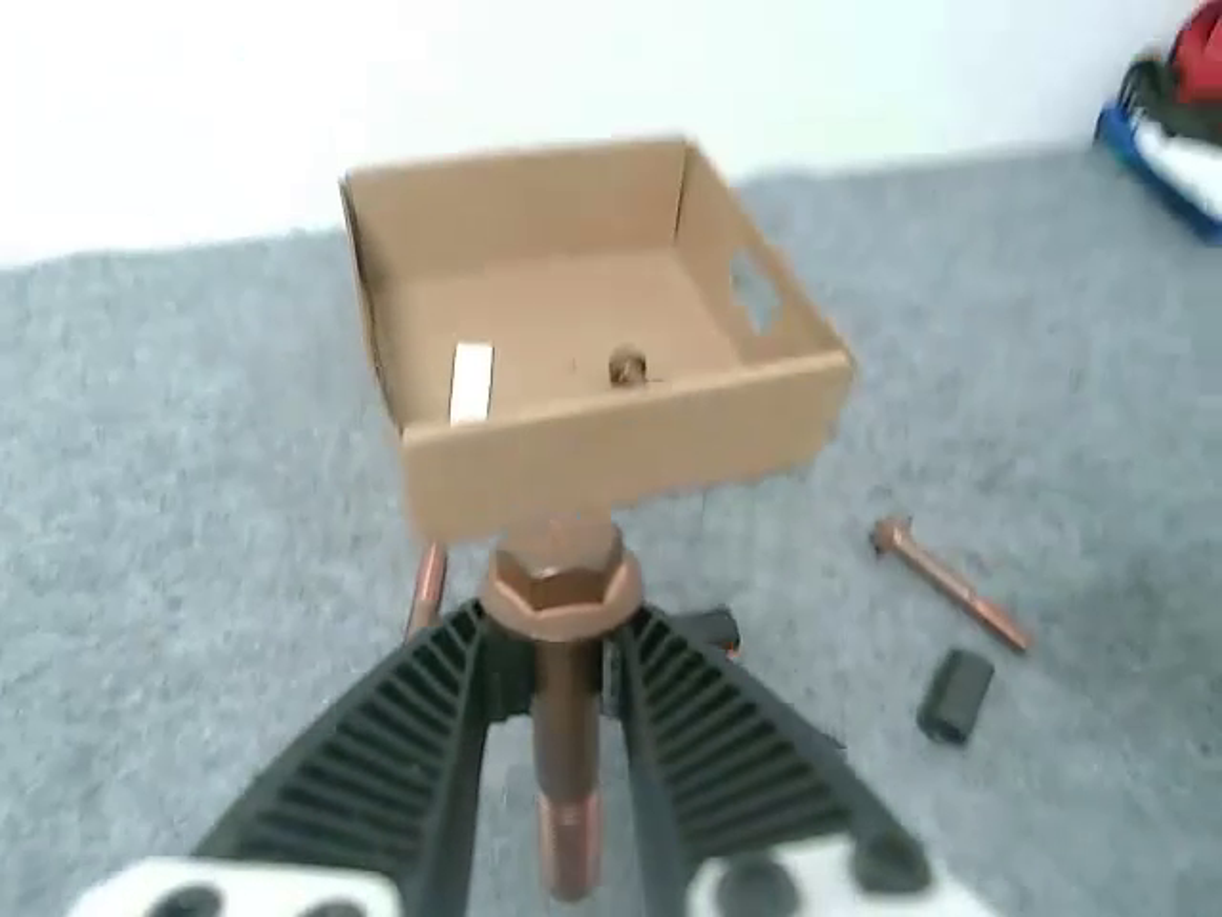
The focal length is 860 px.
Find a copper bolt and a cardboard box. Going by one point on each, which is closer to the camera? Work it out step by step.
Copper bolt: pixel (892, 535), depth ≈ 36.8 cm
Cardboard box: pixel (558, 256), depth ≈ 49.6 cm
Depths: 36.8 < 49.6
Closer to the camera: copper bolt
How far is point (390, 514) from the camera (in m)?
0.371
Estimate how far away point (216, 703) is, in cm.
30.8
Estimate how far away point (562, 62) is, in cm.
48.7
